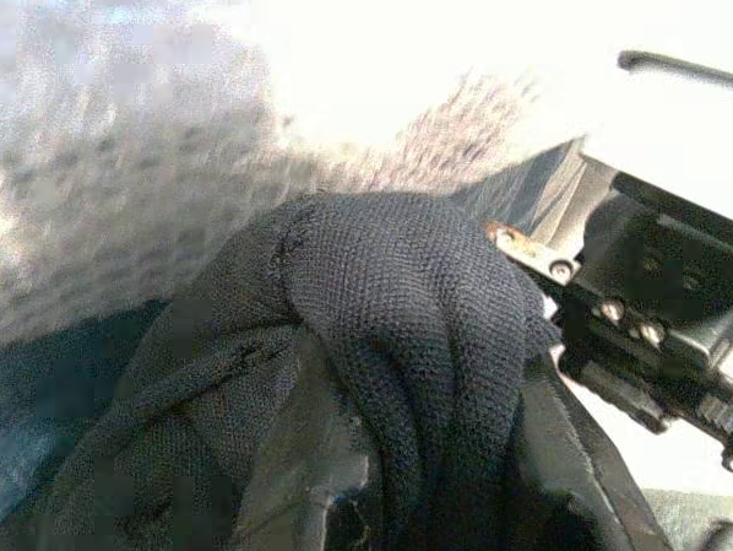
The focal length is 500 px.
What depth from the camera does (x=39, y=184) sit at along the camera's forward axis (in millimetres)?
85

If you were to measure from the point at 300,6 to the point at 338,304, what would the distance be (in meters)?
0.05

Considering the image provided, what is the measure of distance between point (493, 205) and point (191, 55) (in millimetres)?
156

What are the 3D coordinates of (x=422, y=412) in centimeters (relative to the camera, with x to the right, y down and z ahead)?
(0.7, 1.7, 6.2)

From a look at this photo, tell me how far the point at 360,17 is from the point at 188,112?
0.117 feet

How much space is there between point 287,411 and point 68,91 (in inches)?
2.25

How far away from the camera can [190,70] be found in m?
0.08

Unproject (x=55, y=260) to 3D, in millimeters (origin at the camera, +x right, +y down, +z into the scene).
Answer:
(-64, -3, 103)

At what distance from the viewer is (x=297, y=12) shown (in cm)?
8.4

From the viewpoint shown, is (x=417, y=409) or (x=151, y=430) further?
(x=151, y=430)

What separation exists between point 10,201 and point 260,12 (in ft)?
0.17

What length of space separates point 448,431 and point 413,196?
3.6 centimetres

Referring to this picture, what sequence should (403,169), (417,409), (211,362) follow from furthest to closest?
(403,169) → (211,362) → (417,409)

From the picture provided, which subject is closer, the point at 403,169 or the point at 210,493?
the point at 210,493

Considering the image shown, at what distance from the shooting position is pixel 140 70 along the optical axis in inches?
3.04

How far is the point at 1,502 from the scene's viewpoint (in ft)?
0.57

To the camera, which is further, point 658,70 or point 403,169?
point 403,169

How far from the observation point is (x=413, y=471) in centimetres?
6.2

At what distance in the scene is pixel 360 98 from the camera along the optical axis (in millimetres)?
110

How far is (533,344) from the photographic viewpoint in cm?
6.8

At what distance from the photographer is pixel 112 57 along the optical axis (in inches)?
2.88

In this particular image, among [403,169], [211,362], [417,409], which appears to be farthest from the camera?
[403,169]

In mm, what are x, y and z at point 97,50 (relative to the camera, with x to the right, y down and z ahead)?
(-38, -32, 71)
